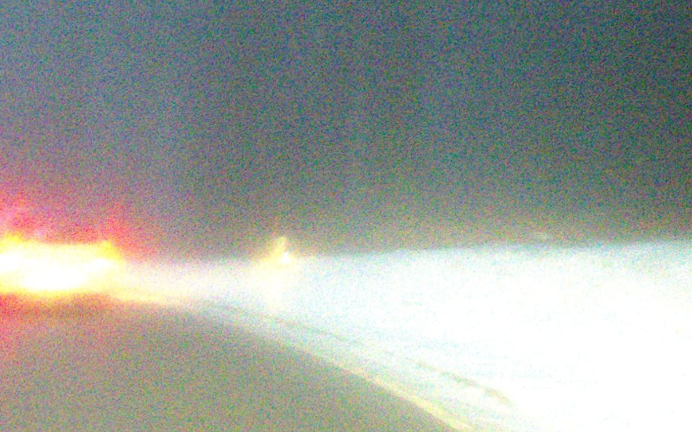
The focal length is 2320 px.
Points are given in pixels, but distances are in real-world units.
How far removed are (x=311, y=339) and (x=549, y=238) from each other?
794 centimetres

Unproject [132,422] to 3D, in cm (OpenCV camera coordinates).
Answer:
(-141, 135, 1533)

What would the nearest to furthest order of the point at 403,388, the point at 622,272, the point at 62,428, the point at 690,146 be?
the point at 62,428 < the point at 403,388 < the point at 622,272 < the point at 690,146

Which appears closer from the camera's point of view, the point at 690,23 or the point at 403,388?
the point at 403,388

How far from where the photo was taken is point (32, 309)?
29143 millimetres

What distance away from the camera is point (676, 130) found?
1135 inches

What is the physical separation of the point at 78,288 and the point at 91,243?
593 mm

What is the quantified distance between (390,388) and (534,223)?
513 inches

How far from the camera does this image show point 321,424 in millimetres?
14763

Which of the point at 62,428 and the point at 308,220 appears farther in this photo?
the point at 308,220

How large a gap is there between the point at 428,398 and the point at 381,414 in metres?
1.16

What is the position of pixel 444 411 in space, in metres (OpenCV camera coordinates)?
(0.70, 1.38, 16.40)

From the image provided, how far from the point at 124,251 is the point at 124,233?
0.81 feet

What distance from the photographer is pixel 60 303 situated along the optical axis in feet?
96.2

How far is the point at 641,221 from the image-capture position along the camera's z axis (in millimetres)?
28900

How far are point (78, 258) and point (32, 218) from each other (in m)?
0.77

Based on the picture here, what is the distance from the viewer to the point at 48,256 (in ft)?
96.0

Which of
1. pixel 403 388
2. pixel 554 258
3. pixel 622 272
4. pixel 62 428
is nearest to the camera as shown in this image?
pixel 62 428

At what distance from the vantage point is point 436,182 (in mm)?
45813

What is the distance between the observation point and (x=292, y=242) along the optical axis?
30.0 metres

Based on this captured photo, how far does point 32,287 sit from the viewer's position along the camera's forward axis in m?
29.3

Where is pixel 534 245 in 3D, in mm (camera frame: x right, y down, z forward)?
(2547, 397, 31460)
